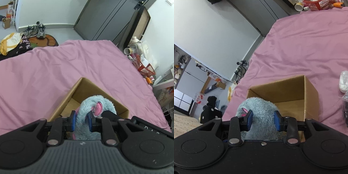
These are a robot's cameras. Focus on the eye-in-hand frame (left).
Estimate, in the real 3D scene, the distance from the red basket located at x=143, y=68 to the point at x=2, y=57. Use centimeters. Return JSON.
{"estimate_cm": 105.8}
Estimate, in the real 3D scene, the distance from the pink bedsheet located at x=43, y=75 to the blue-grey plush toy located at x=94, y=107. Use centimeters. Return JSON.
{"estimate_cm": 20.2}
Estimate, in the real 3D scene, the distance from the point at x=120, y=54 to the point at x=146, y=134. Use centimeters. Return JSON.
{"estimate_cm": 59.5}
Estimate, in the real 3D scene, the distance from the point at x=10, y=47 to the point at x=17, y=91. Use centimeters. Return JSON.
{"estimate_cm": 65.1}
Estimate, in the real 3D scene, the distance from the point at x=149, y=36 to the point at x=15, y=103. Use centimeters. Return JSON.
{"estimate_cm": 117.9}
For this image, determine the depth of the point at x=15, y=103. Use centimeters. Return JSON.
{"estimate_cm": 19.9}
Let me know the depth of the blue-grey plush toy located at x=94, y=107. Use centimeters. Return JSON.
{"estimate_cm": 14.9}
